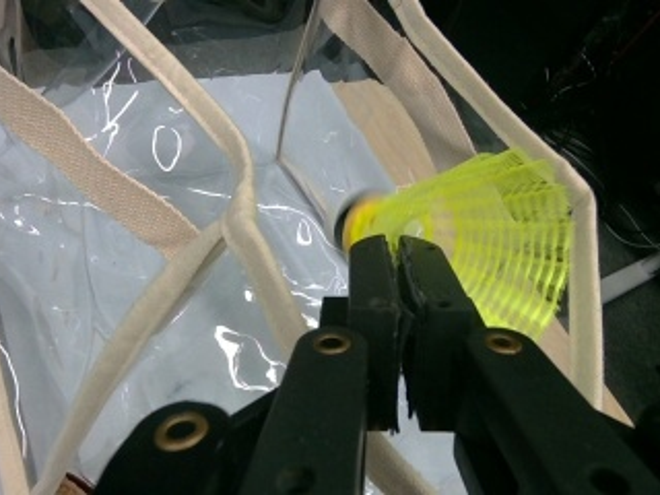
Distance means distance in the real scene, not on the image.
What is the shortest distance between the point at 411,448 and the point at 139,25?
27.7cm

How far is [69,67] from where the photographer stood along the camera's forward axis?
0.20 metres

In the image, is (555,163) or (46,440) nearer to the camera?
(555,163)

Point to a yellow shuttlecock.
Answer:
(479, 236)

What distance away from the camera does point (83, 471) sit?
0.799 feet

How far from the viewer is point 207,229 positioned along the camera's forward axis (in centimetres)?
13.2

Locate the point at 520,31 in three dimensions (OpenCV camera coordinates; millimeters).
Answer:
(589, -665, 1345)

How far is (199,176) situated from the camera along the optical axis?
356 mm

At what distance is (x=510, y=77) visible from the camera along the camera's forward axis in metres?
1.45

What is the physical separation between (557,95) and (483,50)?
380 millimetres

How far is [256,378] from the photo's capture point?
292 millimetres

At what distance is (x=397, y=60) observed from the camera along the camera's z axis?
238 mm

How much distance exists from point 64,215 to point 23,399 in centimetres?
12.0

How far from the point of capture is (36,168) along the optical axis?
11.69 inches

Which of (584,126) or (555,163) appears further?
(584,126)

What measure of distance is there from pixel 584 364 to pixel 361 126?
0.37m

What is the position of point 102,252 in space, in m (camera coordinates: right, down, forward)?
(-0.152, 0.003, 0.307)

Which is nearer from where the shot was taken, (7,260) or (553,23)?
(7,260)
